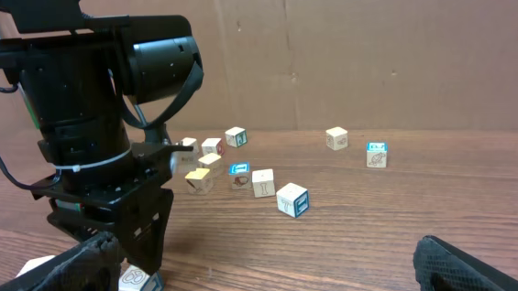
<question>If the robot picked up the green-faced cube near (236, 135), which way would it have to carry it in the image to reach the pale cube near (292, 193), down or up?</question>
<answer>Down.</answer>
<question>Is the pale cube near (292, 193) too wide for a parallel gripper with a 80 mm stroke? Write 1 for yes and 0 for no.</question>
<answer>0</answer>
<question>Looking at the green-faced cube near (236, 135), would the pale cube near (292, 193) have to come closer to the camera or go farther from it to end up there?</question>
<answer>Farther.</answer>
